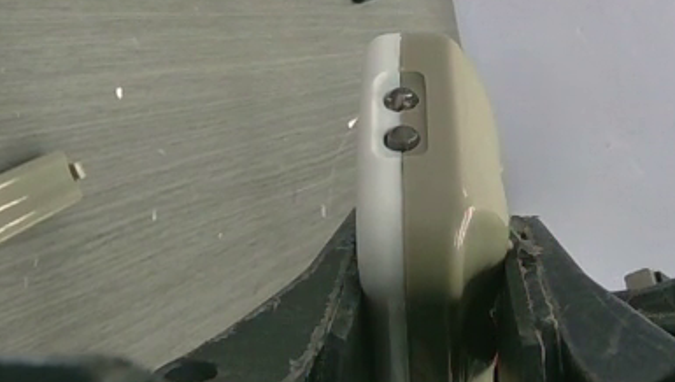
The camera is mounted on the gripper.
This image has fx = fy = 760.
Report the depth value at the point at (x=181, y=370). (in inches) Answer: 3.1 in.
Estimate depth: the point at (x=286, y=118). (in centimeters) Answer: 50.7 cm.
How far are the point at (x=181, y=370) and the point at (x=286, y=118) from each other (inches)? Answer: 17.1 in.
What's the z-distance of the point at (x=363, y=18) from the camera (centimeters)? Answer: 62.0 cm.
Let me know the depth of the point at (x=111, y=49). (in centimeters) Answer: 37.9 cm.
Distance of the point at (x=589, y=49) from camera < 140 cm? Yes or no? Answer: Yes.
